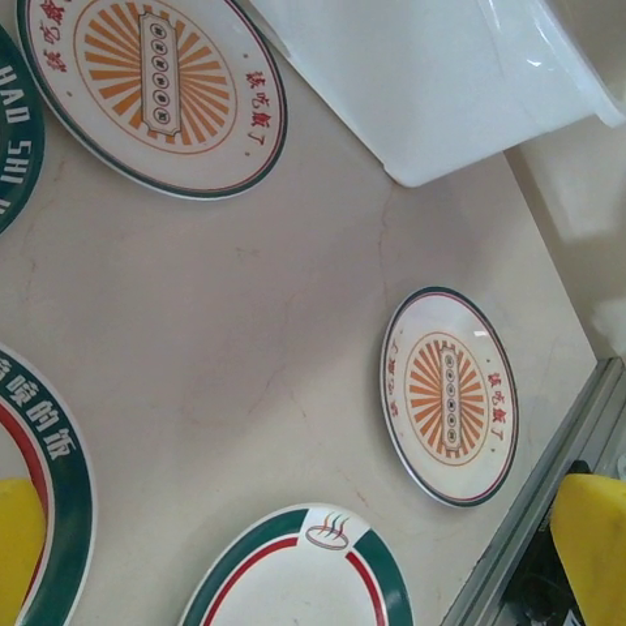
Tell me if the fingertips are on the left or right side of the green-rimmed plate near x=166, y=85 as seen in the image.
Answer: right
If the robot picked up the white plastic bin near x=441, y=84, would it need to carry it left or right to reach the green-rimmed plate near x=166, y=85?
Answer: left
